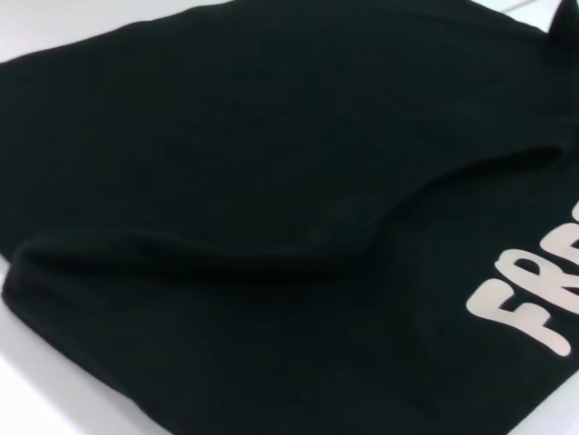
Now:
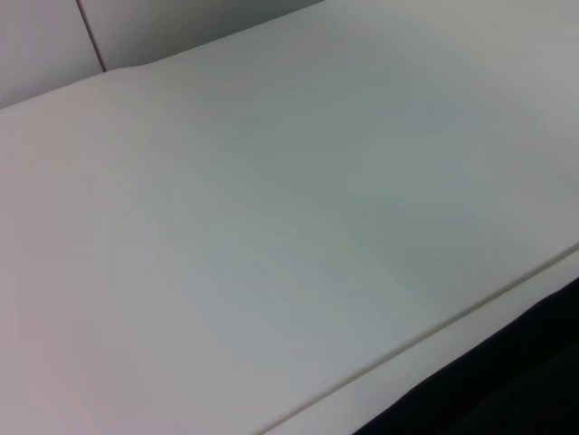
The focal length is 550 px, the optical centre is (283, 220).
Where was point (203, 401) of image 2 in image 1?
out of view
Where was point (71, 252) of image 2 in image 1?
out of view
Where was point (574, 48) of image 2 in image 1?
out of view
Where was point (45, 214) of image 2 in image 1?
out of view
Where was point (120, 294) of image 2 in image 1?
out of view
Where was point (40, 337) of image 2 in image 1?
out of view
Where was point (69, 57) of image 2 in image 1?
out of view
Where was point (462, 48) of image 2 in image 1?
out of view
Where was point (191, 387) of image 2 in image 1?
out of view
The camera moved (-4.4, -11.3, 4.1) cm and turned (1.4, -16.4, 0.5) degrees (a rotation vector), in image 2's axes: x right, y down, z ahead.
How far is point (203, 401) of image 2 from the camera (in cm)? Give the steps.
Same point in image 1: out of view, so can't triangulate
Estimated depth ≈ 32.7 cm
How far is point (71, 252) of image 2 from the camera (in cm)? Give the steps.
Same point in image 1: out of view, so can't triangulate
Estimated depth ≈ 45.7 cm
